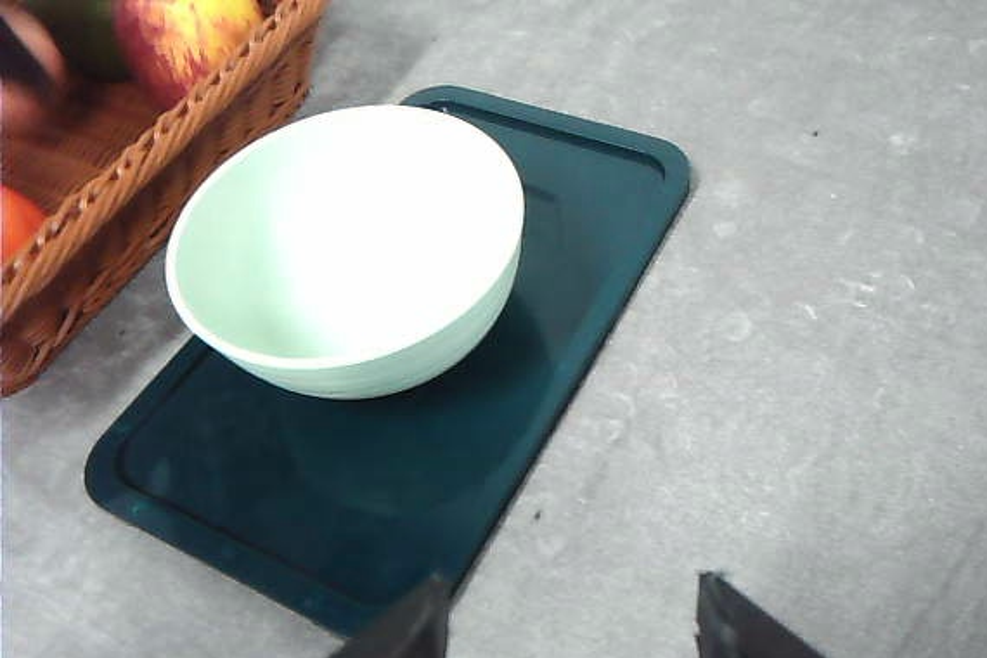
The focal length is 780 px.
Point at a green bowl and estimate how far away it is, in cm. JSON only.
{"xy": [348, 243], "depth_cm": 34.5}
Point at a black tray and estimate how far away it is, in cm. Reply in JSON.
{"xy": [572, 260], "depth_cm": 35.3}
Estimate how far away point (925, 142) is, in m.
0.380
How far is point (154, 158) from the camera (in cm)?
33.1
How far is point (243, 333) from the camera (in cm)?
30.1
